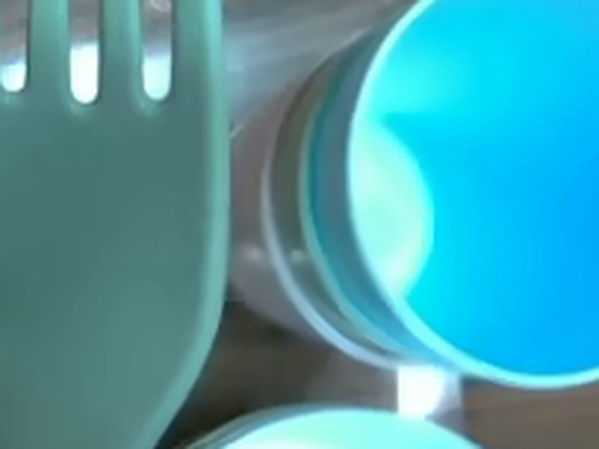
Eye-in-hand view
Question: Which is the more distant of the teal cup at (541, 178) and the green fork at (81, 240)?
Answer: teal cup

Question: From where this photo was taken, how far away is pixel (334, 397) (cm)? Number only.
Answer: 30.2

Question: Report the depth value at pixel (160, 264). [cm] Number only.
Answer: 8.8

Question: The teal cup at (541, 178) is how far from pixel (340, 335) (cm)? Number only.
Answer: 5.9

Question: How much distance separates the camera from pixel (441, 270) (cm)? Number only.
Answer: 24.8

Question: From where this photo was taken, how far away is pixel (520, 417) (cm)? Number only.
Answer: 32.7

